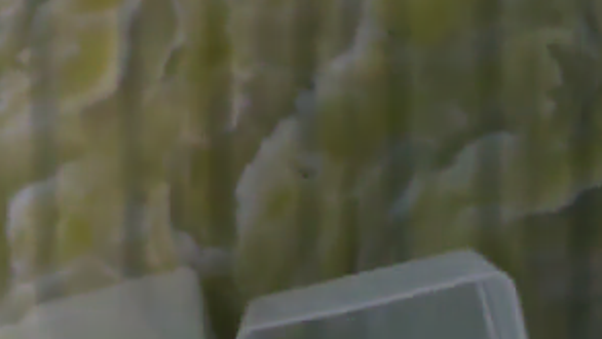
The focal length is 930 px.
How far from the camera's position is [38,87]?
15.85 inches

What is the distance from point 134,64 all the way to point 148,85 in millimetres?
11

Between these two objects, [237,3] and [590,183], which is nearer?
[237,3]

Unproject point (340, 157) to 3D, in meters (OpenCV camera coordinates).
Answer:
(0.017, -0.006, 0.422)

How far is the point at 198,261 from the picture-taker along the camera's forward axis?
422mm

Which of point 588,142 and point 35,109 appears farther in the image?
point 588,142

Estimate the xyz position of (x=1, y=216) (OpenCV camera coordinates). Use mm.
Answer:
(-135, 22, 408)

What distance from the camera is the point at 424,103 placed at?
423 mm

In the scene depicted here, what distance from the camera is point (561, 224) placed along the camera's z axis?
437 mm

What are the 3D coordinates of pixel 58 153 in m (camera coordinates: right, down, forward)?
(-0.108, -0.007, 0.407)

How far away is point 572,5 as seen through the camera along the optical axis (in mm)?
424

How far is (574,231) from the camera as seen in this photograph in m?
0.438

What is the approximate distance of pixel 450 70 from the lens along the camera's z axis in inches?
16.62

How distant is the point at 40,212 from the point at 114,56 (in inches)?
3.09

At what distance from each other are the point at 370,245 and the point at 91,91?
0.144 meters

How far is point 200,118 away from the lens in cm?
41.3

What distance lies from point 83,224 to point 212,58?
95 millimetres

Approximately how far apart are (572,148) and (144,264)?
0.647ft

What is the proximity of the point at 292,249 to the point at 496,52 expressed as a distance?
4.94 inches

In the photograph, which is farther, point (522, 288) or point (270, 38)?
point (522, 288)

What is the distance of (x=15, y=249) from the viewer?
0.411 metres
